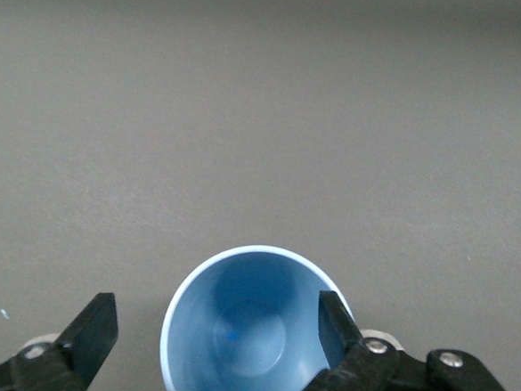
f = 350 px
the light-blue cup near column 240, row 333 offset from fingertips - 1.0 cm to the right, 4.1 cm down and 5.7 cm forward
